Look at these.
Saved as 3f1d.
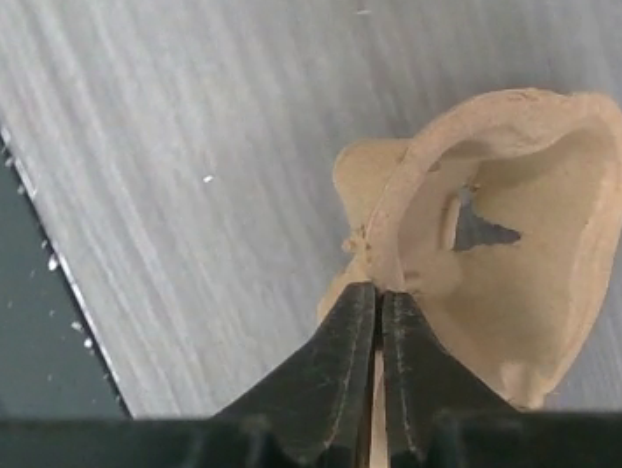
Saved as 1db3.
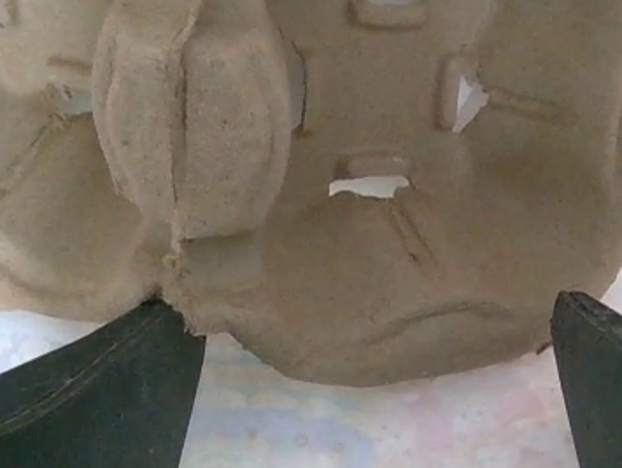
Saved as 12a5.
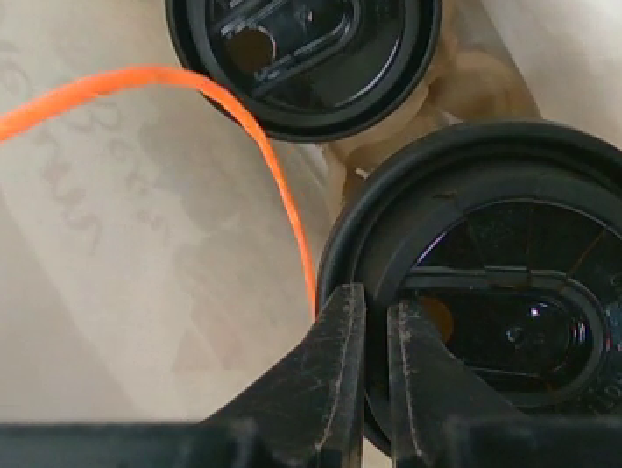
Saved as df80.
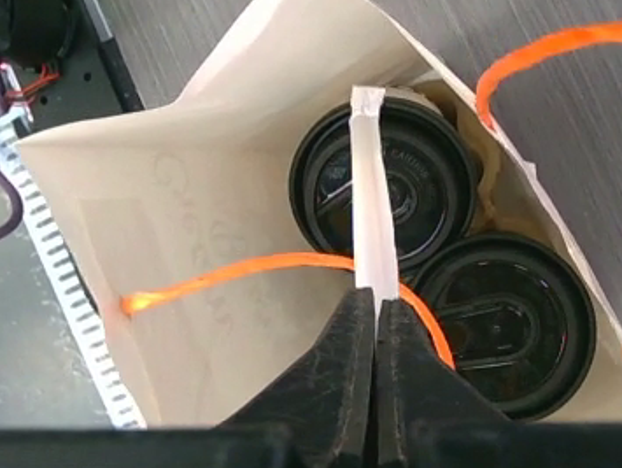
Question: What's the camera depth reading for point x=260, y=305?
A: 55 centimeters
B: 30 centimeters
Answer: B

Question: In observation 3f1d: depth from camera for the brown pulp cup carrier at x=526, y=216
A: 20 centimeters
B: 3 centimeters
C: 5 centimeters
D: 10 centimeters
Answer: A

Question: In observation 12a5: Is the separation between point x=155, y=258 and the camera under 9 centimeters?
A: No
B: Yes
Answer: A

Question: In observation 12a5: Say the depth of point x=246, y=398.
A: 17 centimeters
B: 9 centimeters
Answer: B

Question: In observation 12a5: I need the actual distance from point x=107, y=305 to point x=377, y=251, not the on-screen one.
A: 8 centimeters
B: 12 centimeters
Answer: A

